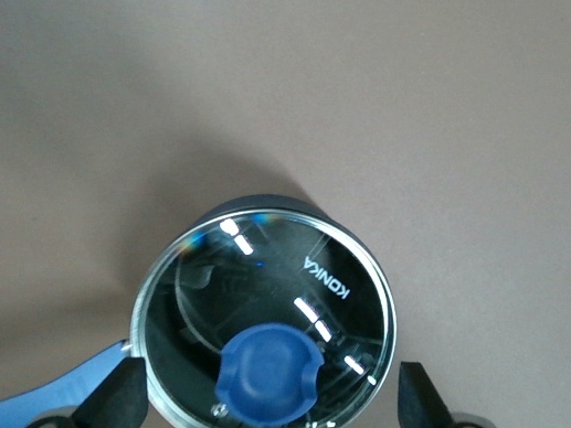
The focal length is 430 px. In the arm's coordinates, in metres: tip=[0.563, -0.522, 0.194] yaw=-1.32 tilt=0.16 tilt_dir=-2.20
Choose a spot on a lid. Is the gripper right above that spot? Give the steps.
Lid: pixel (264, 327)
Going straight down, the gripper lands at: (269, 323)
Error right in the picture ~ -0.003 m
Error up in the picture ~ -0.002 m
Picture right, in the arm's axes = (cos(yaw), sin(yaw)) = (cos(-1.32), sin(-1.32)) = (0.248, -0.969)
Picture up, in the arm's axes = (-sin(yaw), cos(yaw)) = (0.969, 0.248)
Move = error right * picture right + error up * picture up = -0.003 * (0.248, -0.969) + (-0.002) * (0.969, 0.248) = (-0.003, 0.002) m
Target = tip + move = (0.563, -0.522) + (-0.003, 0.002) = (0.560, -0.520) m
Distance to move = sqrt((-0.003)**2 + 0.002**2) = 0.004 m
Lined up (within 0.02 m)? 0.004 < 0.02, so yes
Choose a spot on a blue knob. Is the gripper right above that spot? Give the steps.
Blue knob: pixel (271, 362)
Going straight down, the gripper lands at: (269, 323)
Error right in the picture ~ 0.001 m
Error up in the picture ~ -0.026 m
Picture right, in the arm's axes = (cos(yaw), sin(yaw)) = (cos(-1.32), sin(-1.32)) = (0.248, -0.969)
Picture up, in the arm's axes = (-sin(yaw), cos(yaw)) = (0.969, 0.248)
Move = error right * picture right + error up * picture up = 0.001 * (0.248, -0.969) + (-0.026) * (0.969, 0.248) = (-0.025, -0.007) m
Target = tip + move = (0.563, -0.522) + (-0.025, -0.007) = (0.538, -0.529) m
Distance to move = sqrt((-0.025)**2 + (-0.007)**2) = 0.026 m
Lined up (within 0.02 m)? 0.026 >= 0.02, so no
